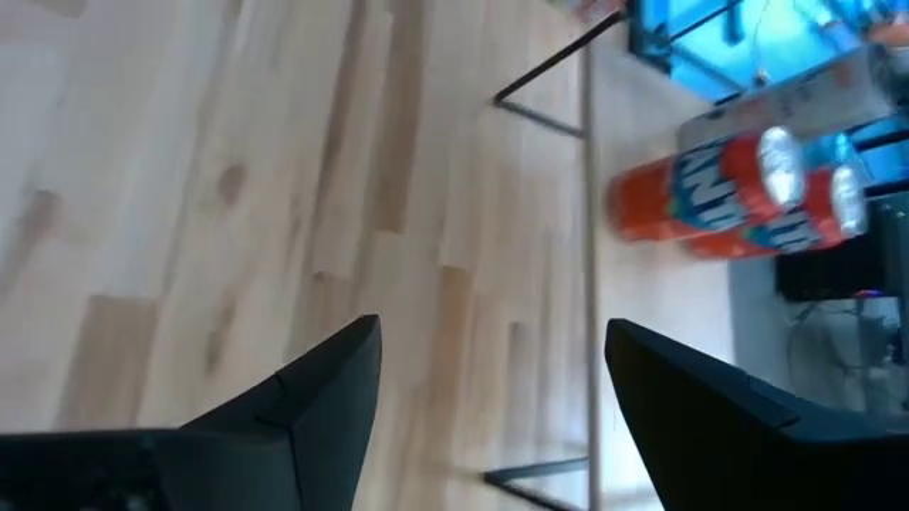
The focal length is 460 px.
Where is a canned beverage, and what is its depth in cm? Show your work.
Position in the image: (730, 182)
Endpoints: (697, 148), (716, 231)
Apparent size = sqrt((716 - 697)**2 + (231 - 148)**2) = 85 px
True size ~ 5.9 cm
Depth = focal length * true size / apparent size = 460 * 5.9 / 85 = 31.9 cm
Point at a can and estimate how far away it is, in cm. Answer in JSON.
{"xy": [838, 97], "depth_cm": 34.5}
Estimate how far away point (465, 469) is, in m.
0.44
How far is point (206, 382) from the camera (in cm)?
33.6
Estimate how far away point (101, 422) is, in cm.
30.1
